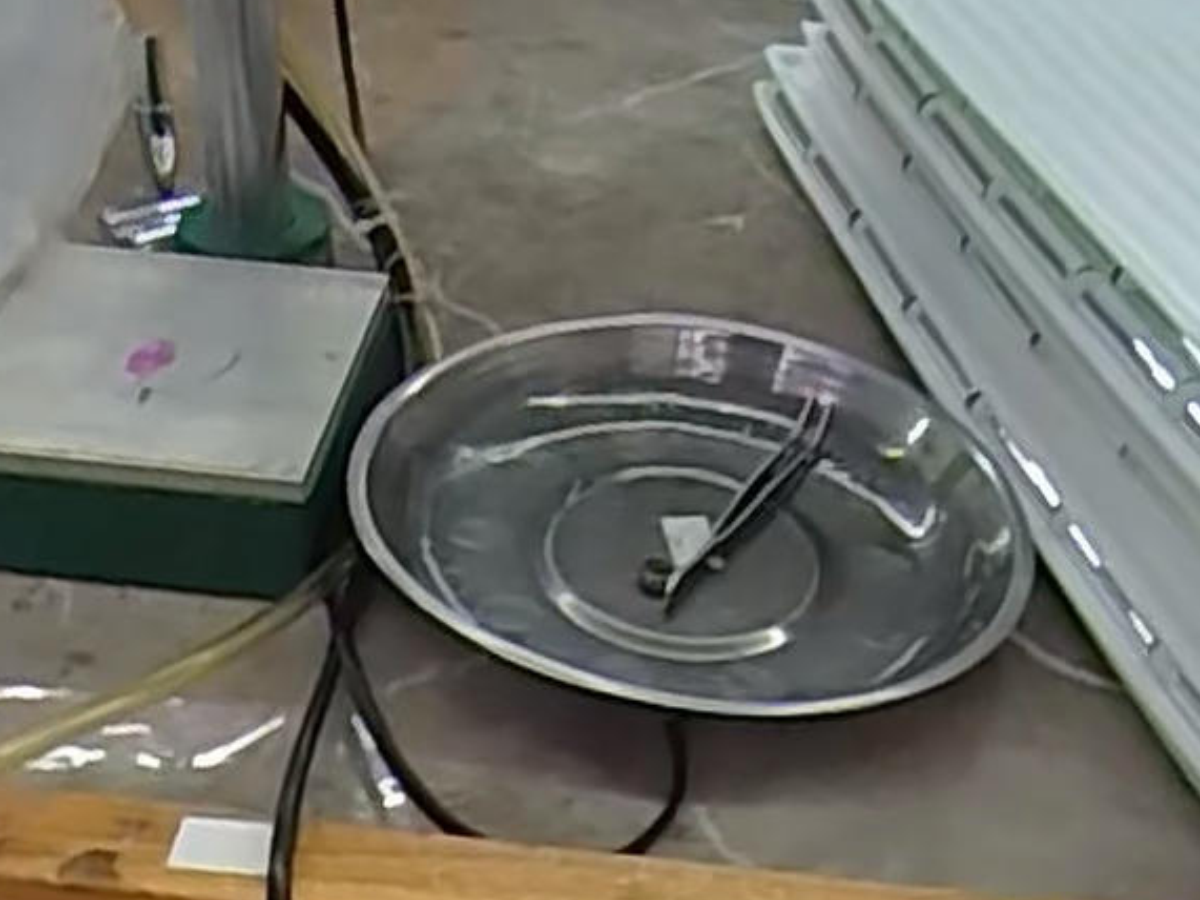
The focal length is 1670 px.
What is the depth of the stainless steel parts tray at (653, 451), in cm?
53.8
